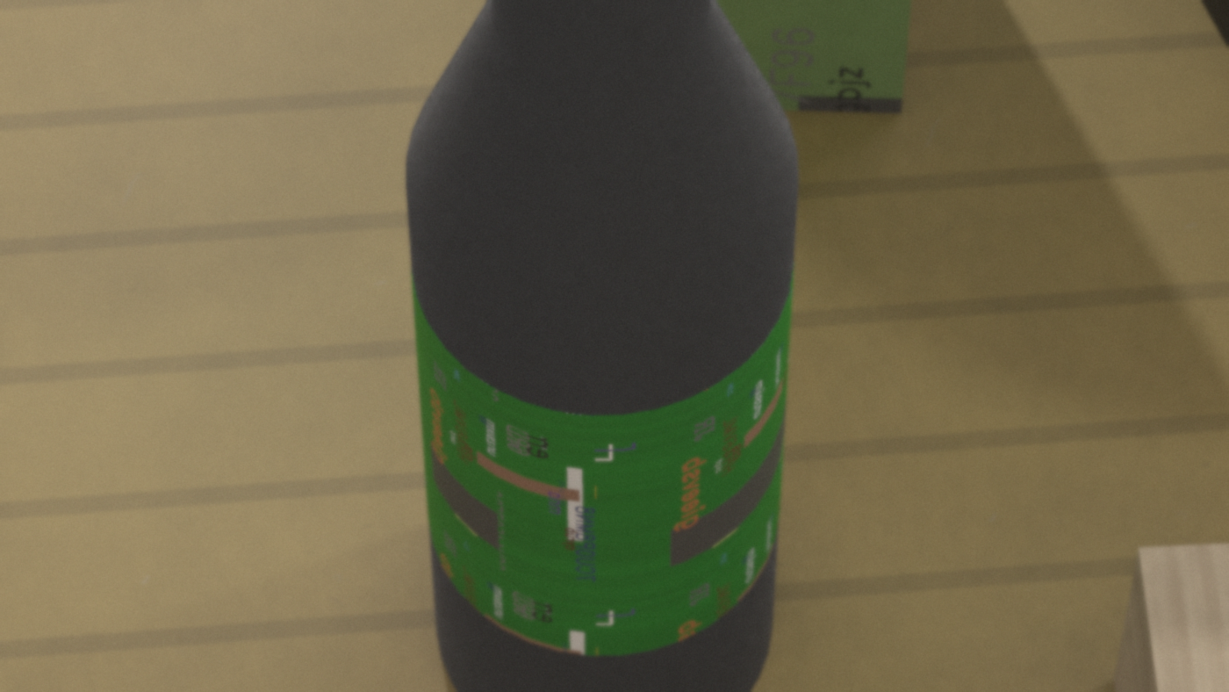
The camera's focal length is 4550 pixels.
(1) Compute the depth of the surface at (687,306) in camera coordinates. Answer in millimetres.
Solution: Roughly 678 millimetres.
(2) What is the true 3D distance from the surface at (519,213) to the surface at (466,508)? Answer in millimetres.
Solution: Roughly 85 millimetres.
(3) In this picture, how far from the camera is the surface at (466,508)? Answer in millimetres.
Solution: Roughly 738 millimetres.
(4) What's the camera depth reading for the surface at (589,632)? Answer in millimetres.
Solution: Roughly 753 millimetres.
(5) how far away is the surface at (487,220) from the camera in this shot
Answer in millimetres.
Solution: Roughly 672 millimetres.
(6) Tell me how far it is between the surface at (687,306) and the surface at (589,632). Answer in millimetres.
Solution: Roughly 94 millimetres.
